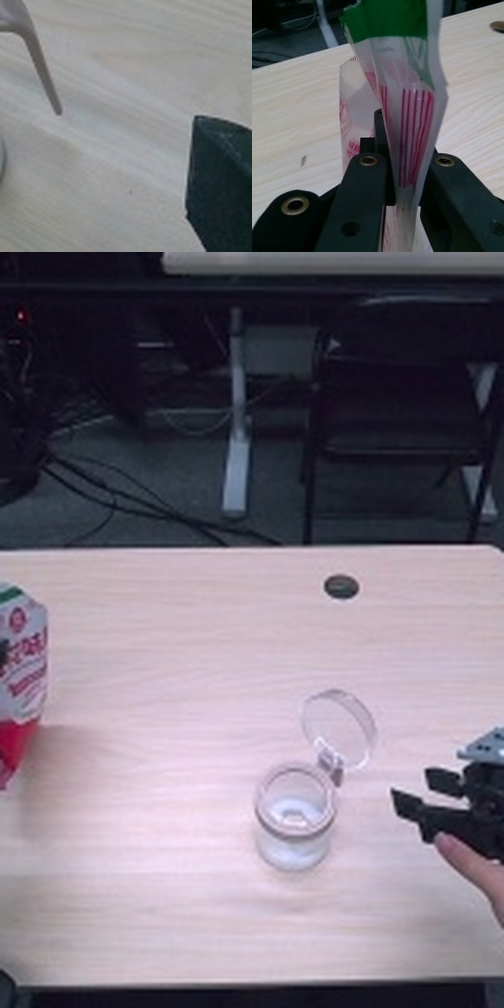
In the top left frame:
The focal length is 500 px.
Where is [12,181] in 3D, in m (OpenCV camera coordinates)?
(-0.053, 0.026, 0.229)

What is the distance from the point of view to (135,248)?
21.3 centimetres

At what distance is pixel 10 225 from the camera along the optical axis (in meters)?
0.218

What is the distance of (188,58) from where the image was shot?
0.264m

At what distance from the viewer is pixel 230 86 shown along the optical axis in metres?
0.255

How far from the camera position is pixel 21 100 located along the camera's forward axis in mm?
253

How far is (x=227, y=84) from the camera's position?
0.838 feet

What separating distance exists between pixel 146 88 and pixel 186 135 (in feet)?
0.104

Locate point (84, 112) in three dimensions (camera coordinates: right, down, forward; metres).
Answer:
(-0.021, -0.007, 0.248)

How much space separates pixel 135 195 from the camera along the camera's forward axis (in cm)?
22.5

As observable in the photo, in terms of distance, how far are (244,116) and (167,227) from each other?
2.62 inches

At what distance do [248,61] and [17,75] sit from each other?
11.8 centimetres

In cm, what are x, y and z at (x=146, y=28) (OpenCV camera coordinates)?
(1.0, -5.2, 27.5)

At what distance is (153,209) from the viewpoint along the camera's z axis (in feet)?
0.727

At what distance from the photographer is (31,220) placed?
21.9 cm
